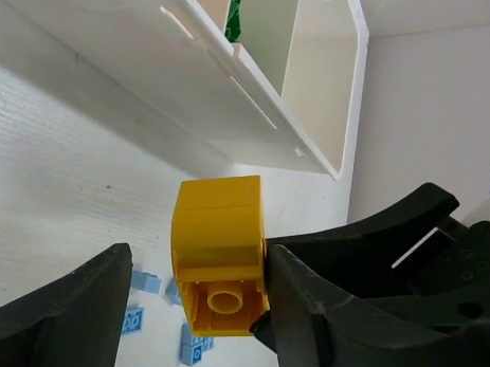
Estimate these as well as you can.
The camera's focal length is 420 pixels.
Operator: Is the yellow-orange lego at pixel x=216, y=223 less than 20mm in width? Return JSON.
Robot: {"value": false}
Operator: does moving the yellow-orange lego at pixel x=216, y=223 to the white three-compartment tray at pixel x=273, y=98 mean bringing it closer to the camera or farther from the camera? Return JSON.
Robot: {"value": "farther"}
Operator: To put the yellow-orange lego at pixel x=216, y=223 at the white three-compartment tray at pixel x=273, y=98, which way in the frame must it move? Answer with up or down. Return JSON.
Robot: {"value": "up"}
